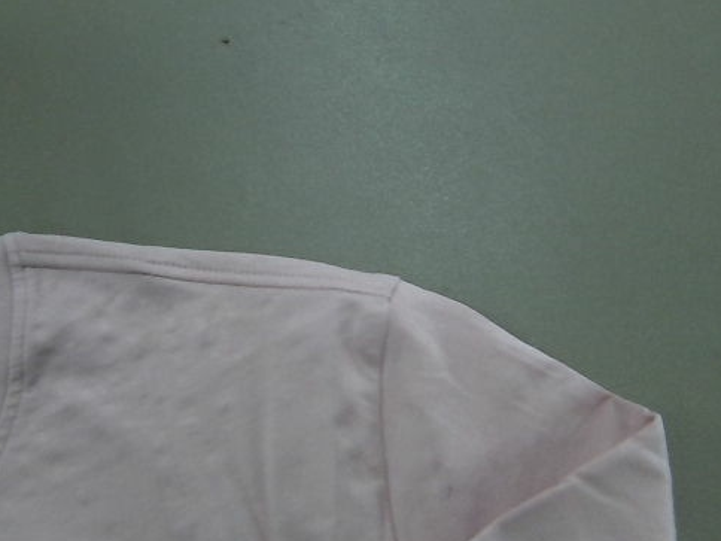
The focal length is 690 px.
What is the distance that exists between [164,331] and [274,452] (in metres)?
0.055

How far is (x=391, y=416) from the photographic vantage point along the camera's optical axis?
212mm

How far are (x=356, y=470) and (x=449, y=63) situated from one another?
15.0 centimetres

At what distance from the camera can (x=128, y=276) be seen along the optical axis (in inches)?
9.14

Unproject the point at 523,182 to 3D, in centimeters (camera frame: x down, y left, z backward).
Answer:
(-3.0, -5.6, -24.0)

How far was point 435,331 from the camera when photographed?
0.724ft

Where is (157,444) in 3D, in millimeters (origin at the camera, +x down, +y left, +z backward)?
(55, 64, -212)

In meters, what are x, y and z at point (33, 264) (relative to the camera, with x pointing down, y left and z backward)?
(-0.002, 0.114, -0.235)

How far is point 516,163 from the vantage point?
9.56 inches

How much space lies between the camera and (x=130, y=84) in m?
0.259

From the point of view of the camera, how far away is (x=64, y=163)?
24.9 cm

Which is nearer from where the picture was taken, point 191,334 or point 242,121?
point 191,334

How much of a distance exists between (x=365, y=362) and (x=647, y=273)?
9.6 centimetres

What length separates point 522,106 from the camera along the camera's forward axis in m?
0.250

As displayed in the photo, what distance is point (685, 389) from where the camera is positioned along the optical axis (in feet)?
0.705

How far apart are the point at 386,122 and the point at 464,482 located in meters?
0.126

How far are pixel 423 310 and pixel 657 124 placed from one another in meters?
0.107

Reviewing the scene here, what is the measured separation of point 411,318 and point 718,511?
0.105 metres

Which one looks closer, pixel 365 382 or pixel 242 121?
pixel 365 382

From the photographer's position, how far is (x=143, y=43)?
0.870 ft

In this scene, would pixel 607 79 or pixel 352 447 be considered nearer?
pixel 352 447
